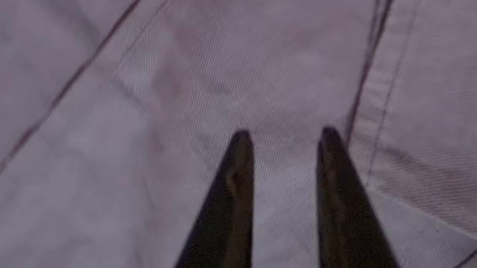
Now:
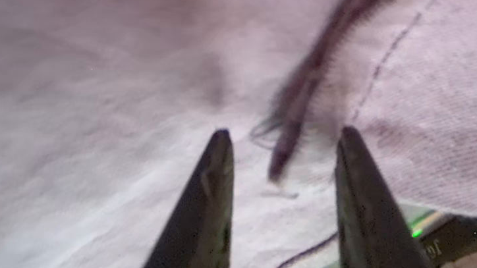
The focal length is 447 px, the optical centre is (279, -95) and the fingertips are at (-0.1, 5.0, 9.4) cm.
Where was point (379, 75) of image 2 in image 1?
[385, 116]
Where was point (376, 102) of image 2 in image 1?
[388, 134]
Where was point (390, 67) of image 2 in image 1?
[390, 112]
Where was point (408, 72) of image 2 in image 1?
[403, 119]
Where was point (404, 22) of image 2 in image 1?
[386, 83]
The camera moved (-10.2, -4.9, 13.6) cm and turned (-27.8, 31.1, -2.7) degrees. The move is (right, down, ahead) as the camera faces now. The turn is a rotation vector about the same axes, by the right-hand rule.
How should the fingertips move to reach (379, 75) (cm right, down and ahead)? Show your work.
Same point in image 1: (385, 116)
Lens distortion: small
Corrected for the turn = (385, 116) rotated by (27.8, -31.1, 2.7) degrees = (128, -119)
Shift in x = 128 - 379 = -251 px
Pixels from centre = 128 - 279 = -151 px
Depth = (focal length × move right - pixels from centre × move ahead) / shift = (447 × (-10.2) - (-151) × 13.6) / (-251) = (-4559.4 - (-2053.6)) / (-251) = -2505.8 / (-251) = 10.0 cm
Right of the camera ≈ 2.3 cm
Down from the camera ≈ 3.6 cm
Offset = (right, down, depth) - fingertips = (2.3, 3.6, 10.0) - (-0.1, 5.0, 9.4) = (2.4, -1.4, 0.6) cm
Between the fingers? maybe
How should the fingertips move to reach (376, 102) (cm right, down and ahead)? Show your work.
Same point in image 1: (388, 134)
Lens distortion: small
Corrected for the turn = (388, 134) rotated by (27.8, -31.1, 2.7) degrees = (131, -104)
Shift in x = 131 - 376 = -245 px
Pixels from centre = 131 - 279 = -148 px
Depth = (focal length × move right - pixels from centre × move ahead) / shift = (447 × (-10.2) - (-148) × 13.6) / (-245) = (-4559.4 - (-2012.8)) / (-245) = -2546.6 / (-245) = 10.4 cm
Right of the camera ≈ 2.3 cm
Down from the camera ≈ 4.3 cm
Offset = (right, down, depth) - fingertips = (2.3, 4.3, 10.4) - (-0.1, 5.0, 9.4) = (2.4, -0.7, 1.0) cm
Between the fingers? maybe
